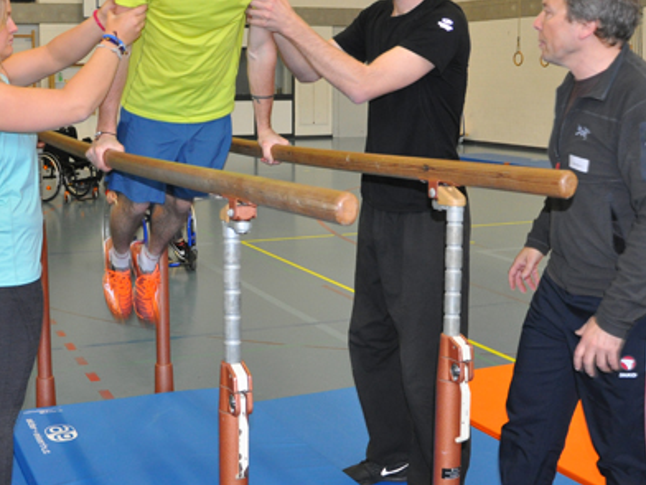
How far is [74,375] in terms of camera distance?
4847 millimetres

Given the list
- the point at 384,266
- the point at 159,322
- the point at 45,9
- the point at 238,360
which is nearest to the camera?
the point at 238,360

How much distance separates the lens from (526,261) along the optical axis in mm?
2893

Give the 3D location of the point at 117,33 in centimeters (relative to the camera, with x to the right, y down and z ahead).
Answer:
(-63, -64, 265)

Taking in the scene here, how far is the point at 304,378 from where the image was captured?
4936 mm

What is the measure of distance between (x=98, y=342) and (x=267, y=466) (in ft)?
8.10

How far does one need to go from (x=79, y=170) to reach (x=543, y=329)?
10.2 m

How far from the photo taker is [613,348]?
240cm

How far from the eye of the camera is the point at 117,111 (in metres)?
3.12

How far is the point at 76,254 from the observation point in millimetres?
8144

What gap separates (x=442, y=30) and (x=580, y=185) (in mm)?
696

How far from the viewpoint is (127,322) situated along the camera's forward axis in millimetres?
5990

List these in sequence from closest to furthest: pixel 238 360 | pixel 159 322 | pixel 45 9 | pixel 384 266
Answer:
1. pixel 238 360
2. pixel 384 266
3. pixel 159 322
4. pixel 45 9

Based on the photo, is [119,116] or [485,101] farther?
[485,101]

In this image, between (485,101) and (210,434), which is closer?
(210,434)

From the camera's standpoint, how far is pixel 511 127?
19661 millimetres

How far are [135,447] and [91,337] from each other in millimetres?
2332

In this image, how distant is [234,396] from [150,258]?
182 cm

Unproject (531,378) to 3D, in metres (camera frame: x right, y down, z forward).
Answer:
(0.60, 0.40, 2.69)

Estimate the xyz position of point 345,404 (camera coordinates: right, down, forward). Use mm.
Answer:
(94, 734, 4091)

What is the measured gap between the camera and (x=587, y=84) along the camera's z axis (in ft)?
8.24

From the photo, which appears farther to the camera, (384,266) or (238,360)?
(384,266)

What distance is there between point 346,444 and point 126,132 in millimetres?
1517
